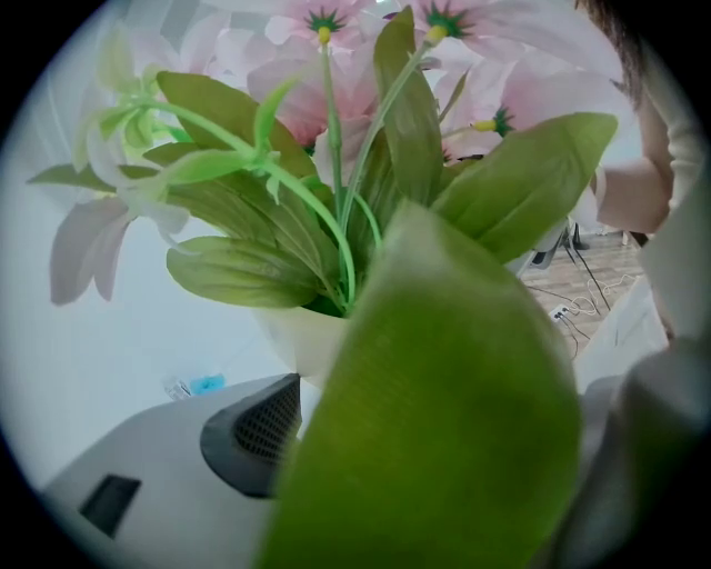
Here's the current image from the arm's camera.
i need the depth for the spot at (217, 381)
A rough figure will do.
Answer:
42 cm
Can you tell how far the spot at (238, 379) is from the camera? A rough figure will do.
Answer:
41 cm
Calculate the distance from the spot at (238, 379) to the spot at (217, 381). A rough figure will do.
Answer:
11 cm
